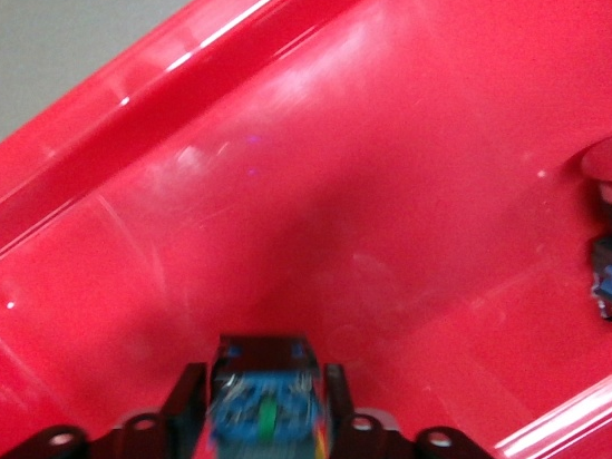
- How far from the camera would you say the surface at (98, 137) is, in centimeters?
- 12.6cm
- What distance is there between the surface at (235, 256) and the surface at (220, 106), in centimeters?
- 5.7cm
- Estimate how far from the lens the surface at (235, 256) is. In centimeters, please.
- 16.7cm
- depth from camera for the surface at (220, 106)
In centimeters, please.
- 15.3cm
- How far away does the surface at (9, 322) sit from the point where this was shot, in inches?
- 6.5in
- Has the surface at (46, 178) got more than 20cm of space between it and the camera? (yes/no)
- no
